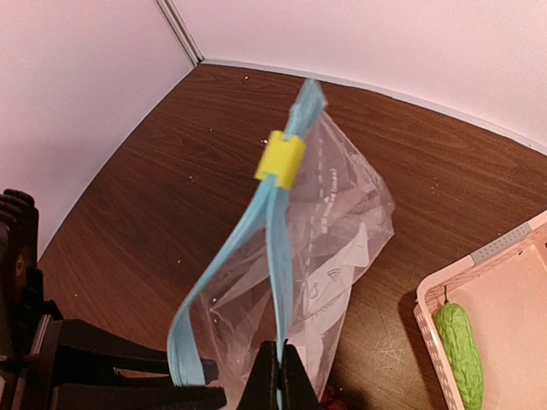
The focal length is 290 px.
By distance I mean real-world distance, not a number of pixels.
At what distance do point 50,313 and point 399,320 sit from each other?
1.053 ft

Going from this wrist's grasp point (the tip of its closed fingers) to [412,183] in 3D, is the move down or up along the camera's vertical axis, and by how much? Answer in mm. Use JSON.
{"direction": "up", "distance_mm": 82}

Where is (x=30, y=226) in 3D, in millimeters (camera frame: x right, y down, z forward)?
(-87, 8, 76)

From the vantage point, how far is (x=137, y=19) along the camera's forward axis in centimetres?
56.2

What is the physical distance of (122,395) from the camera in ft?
0.291

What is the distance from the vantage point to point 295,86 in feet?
1.755

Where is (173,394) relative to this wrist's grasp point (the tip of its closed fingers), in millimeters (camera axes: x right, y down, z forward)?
(-47, 29, 10)

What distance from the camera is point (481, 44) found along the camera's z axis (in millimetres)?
296

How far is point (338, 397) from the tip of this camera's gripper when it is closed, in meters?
0.243

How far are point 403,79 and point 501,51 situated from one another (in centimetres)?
18.1

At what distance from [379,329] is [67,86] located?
73.2 centimetres

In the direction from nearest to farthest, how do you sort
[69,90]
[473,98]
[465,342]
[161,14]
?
[465,342]
[473,98]
[69,90]
[161,14]

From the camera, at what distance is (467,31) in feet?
0.968

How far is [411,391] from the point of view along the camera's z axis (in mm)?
244

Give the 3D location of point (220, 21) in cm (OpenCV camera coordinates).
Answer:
(-13.3, -42.0, 57.3)

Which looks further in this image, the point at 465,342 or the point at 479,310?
the point at 479,310

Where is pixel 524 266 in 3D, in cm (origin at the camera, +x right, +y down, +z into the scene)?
(30.4, 7.9, 26.1)

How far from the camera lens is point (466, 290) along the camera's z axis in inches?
10.88

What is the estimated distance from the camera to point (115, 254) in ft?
1.485

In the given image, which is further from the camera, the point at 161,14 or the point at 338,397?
the point at 161,14

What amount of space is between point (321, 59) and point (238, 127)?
0.213 metres

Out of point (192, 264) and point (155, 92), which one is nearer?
point (192, 264)

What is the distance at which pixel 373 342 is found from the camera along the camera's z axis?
28.5cm

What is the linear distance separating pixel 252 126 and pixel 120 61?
0.403m

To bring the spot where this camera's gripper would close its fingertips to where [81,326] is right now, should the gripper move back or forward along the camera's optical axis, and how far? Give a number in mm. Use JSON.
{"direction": "forward", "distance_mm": 18}

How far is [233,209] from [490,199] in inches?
14.50

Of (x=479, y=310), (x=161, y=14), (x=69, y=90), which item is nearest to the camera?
(x=479, y=310)
